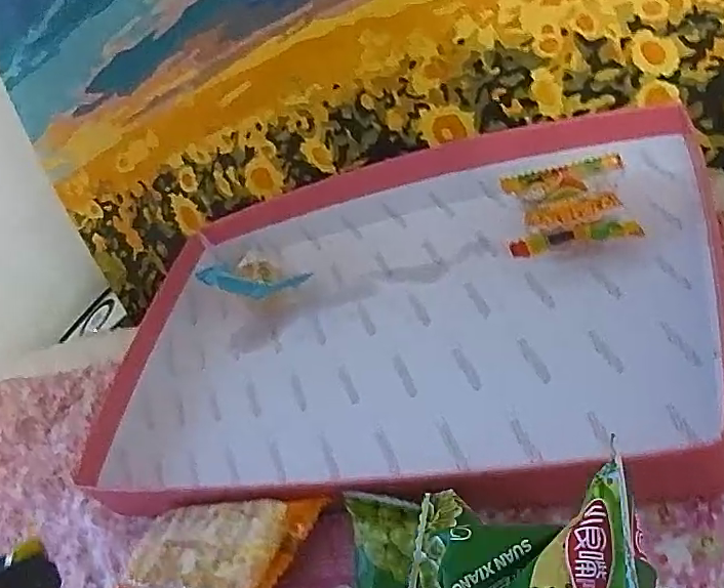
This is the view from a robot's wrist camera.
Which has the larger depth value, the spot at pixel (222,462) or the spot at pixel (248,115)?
My answer is the spot at pixel (248,115).

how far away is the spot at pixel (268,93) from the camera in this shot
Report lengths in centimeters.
Estimated at 32.7cm.

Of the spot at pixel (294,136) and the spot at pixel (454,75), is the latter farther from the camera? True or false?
false

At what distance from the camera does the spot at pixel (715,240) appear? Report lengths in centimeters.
Roughly 19.1cm.

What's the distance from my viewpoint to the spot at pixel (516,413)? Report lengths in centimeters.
Maybe 21.0cm.

